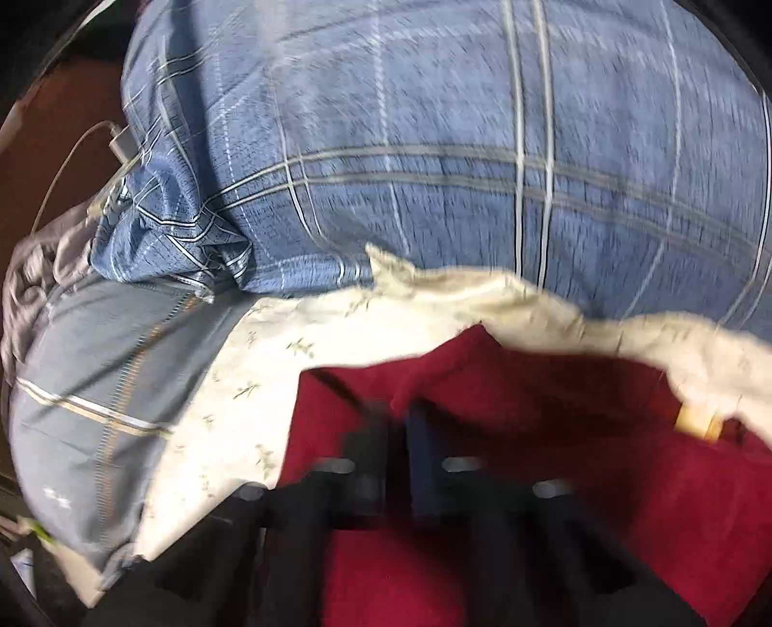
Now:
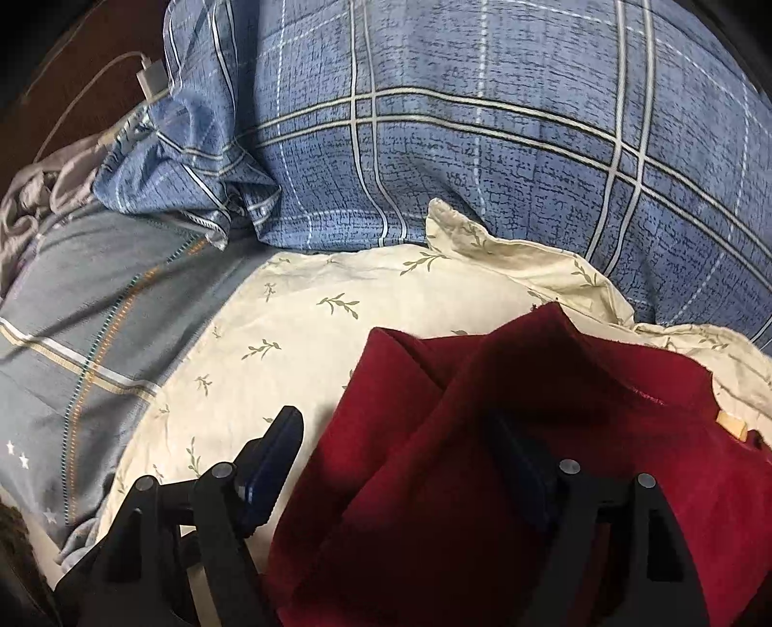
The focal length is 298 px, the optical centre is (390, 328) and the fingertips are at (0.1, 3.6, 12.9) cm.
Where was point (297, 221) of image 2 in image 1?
[270, 269]
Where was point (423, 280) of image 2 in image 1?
[366, 318]
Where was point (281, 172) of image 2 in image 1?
[247, 230]
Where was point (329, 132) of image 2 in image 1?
[274, 196]
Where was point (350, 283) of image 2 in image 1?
[310, 326]
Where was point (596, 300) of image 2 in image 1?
[535, 310]
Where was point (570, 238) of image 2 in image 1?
[495, 258]
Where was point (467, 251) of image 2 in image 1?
[408, 283]
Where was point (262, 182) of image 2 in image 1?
[233, 240]
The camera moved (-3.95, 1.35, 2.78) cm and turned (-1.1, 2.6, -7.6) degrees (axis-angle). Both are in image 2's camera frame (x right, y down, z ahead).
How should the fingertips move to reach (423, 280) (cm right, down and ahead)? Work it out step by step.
Match in image 1: (366, 318)
Lens distortion: small
Corrected for the turn = (366, 318) rotated by (1.1, -2.6, 7.6) degrees = (354, 308)
Shift in x = 354 − 423 = -69 px
Pixels from centre = 354 − 390 = -36 px
Depth = (focal length × move right − pixels from centre × move ahead) / shift = (298 × (-3.95) − (-36) × 2.78) / (-69) = (-1177.1 − (-100.08)) / (-69) = -1077.02 / (-69) = 15.6 cm
Right of the camera = (x − centre x) × depth / focal length = (423 − 390) × 15.6 / 298 = 1.7 cm
Down from the camera = (y − centre y) × depth / focal length = (280 − 328) × 15.6 / 298 = -2.5 cm
From the fingertips = (right, down, depth) − fingertips = (1.7, -2.5, 15.6) − (0.1, 3.6, 12.9) = (1.6, -6.1, 2.7) cm
Between the fingers? no
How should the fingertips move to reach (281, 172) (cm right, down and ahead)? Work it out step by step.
Match in image 1: (247, 230)
Lens distortion: noticeable, but triangulation still works here
Corrected for the turn = (247, 230) rotated by (1.1, -2.6, 7.6) degrees = (244, 202)
Shift in x = 244 − 281 = -37 px
Pixels from centre = 244 − 390 = -146 px
Depth = (focal length × move right − pixels from centre × move ahead) / shift = (298 × (-3.95) − (-146) × 2.78) / (-37) = (-1177.1 − (-405.88)) / (-37) = -771.22 / (-37) = 20.8 cm
Right of the camera ≈ -8.9 cm
Down from the camera ≈ -12.7 cm
From the fingertips = (right, down, depth) − fingertips = (-8.9, -12.7, 20.8) − (0.1, 3.6, 12.9) = (-9.0, -16.3, 7.9) cm
Between the fingers? no
